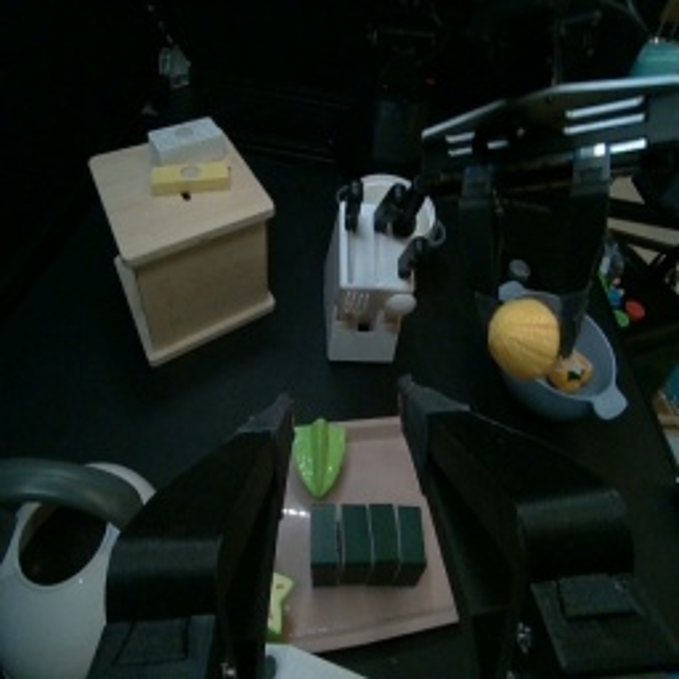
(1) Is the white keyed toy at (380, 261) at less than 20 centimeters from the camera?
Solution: No
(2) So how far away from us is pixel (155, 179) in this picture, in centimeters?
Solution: 39.7 centimeters
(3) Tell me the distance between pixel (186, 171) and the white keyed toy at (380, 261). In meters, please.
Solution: 0.203 meters
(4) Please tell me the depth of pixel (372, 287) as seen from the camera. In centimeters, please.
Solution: 38.7 centimeters
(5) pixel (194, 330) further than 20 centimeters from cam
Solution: Yes
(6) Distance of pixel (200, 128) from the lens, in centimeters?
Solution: 43.2 centimeters
